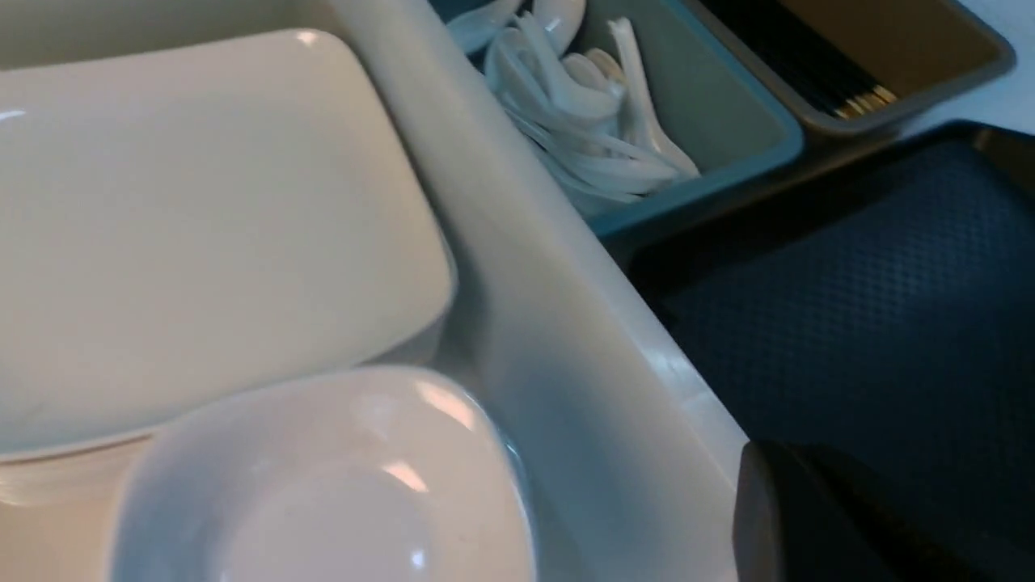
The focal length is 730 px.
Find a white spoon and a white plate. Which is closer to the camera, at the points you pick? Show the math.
White spoon: at (472, 29), depth: about 57.7 cm
White plate: at (332, 478), depth: about 25.8 cm
Comparison: 25.8 < 57.7
Closer to the camera: white plate
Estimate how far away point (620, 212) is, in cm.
40.4
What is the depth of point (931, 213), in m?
0.563
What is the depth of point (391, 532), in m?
0.252
